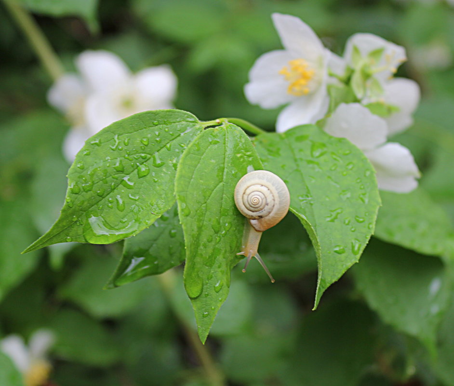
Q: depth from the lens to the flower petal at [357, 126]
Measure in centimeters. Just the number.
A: 18.9
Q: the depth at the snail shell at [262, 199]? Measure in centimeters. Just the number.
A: 15.9
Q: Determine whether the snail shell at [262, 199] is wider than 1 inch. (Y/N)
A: N
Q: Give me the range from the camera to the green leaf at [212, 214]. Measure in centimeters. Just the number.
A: 16.0
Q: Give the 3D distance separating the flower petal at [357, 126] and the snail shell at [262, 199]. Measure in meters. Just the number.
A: 0.044
